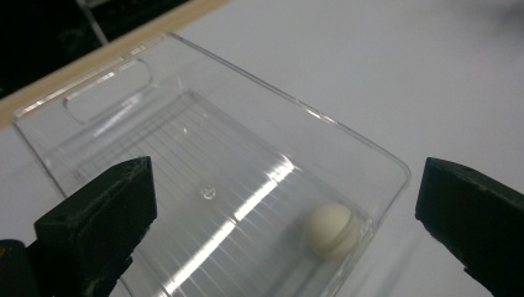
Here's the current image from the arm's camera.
<question>Moving the tray @ <257, 159> so it sits at the white ball: farther from the camera, or closer to the camera?</question>
<answer>closer</answer>
<question>With fingers that open to 0.6 in, is the white ball too wide for the gripper to close around it?</question>
<answer>yes</answer>
<question>Assuming the tray @ <257, 159> stays put, should the white ball be carried down or up in the picture to reach it?</question>
<answer>up</answer>
